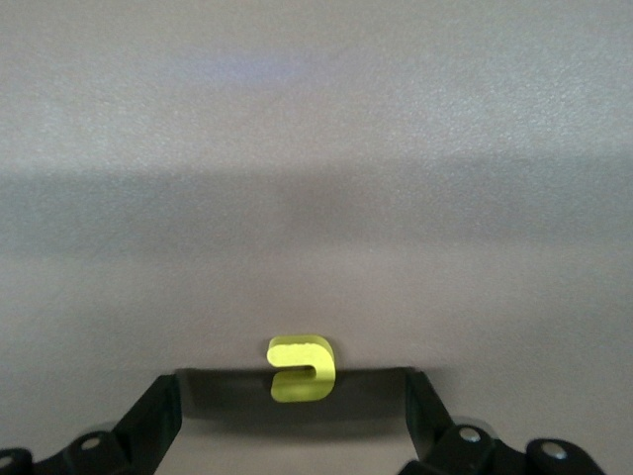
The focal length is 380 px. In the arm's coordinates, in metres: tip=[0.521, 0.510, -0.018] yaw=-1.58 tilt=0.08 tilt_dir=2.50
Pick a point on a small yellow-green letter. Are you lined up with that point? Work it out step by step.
Small yellow-green letter: at (323, 369)
Spot straight below the gripper: (293, 378)
Gap right in the image ≈ 0.014 m
Gap up in the image ≈ 0.017 m
Image right, in the arm's axes = (cos(yaw), sin(yaw)) = (cos(-1.58), sin(-1.58)) = (-0.009, -1.000)
Image up, in the arm's axes = (-sin(yaw), cos(yaw)) = (1.000, -0.009)
Move = gap right × image right + gap up × image up = 0.014 × (-0.009, -1.000) + 0.017 × (1.000, -0.009) = (0.017, -0.014) m
Target = tip + move = (0.521, 0.510) + (0.017, -0.014) = (0.538, 0.496) m
Length of the move = √(0.017² + (-0.014)²) = 0.022 m
Lined up (within 0.02 m)? 0.022 ≥ 0.02, so no
